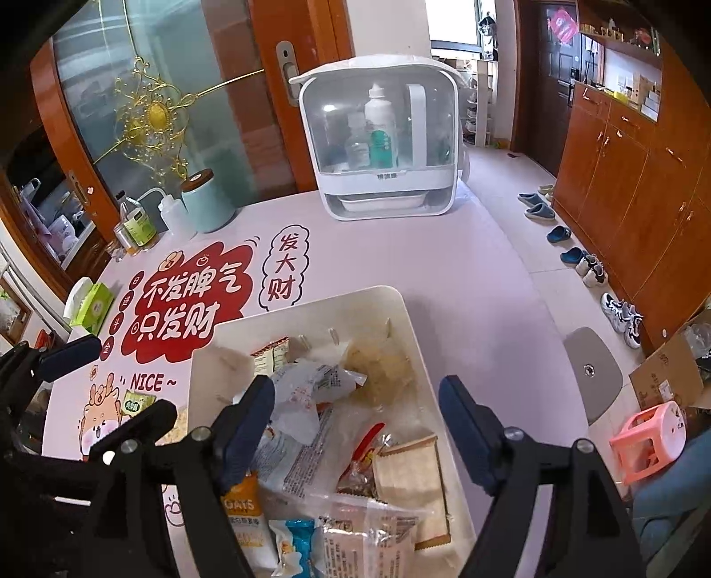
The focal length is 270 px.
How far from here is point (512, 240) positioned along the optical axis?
1.445 metres

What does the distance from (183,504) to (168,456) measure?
0.023 meters

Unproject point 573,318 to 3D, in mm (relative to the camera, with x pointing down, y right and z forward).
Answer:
(64, 1117, 1070)

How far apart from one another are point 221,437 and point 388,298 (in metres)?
0.239

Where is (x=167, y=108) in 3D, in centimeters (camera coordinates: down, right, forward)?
(-47.2, -45.2, 39.8)

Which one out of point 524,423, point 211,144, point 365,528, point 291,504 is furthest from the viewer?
point 211,144

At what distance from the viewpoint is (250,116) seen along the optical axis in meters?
0.481

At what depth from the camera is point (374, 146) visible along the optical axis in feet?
1.332

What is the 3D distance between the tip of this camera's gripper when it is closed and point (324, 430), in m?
0.156

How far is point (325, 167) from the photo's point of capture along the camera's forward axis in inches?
16.50

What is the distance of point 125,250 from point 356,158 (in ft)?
2.613

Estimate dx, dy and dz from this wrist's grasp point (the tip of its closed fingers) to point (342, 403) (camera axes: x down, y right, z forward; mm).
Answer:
(66, -16, 147)

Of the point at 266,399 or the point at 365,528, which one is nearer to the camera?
the point at 266,399

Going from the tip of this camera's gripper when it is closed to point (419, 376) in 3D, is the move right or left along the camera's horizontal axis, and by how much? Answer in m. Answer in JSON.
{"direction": "right", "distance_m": 0.058}

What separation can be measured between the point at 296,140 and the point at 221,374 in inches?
20.27

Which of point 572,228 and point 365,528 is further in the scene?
point 572,228

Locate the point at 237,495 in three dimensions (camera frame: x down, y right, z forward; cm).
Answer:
(19.1, -11.9, 20.5)

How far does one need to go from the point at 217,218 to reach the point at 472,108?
288.3 centimetres

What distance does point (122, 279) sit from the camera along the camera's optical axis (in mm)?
548

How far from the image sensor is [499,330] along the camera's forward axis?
329mm

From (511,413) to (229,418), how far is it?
0.301 m

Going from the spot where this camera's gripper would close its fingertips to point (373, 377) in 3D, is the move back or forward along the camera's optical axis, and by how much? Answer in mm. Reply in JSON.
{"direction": "forward", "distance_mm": 138}

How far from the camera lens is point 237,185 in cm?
63.1

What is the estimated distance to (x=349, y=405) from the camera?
10.97 inches

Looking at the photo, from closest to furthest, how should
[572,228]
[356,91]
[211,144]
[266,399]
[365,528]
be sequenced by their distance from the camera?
1. [266,399]
2. [365,528]
3. [356,91]
4. [211,144]
5. [572,228]

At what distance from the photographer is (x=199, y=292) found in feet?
1.497

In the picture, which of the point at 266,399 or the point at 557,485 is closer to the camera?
the point at 557,485
